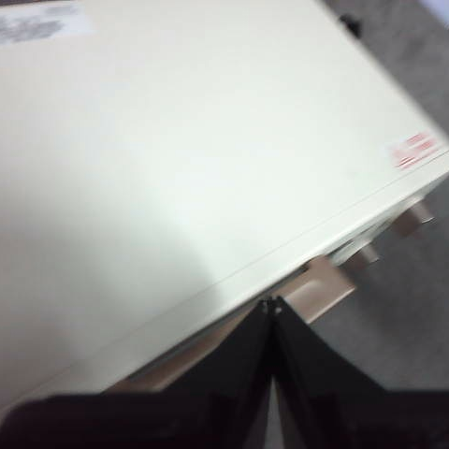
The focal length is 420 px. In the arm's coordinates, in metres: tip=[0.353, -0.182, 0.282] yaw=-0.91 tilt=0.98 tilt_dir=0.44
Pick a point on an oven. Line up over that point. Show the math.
Oven: pixel (180, 160)
Spot straight below the gripper: (224, 384)
Error right in the image ≈ -0.032 m
Error up in the image ≈ 0.110 m
Image right, in the arm's axes = (cos(yaw), sin(yaw)) = (cos(-0.91), sin(-0.91)) = (0.614, -0.790)
Image up, in the arm's axes = (-sin(yaw), cos(yaw)) = (0.790, 0.614)
Move = error right × image right + error up × image up = -0.032 × (0.614, -0.790) + 0.110 × (0.790, 0.614) = (0.067, 0.093) m
Goal = tip + move = (0.353, -0.182) + (0.067, 0.093) = (0.420, -0.089) m
Length of the move = √(0.067² + 0.093²) = 0.115 m
Lined up already (within 0.02 m)? 0.115 ≥ 0.02, so no
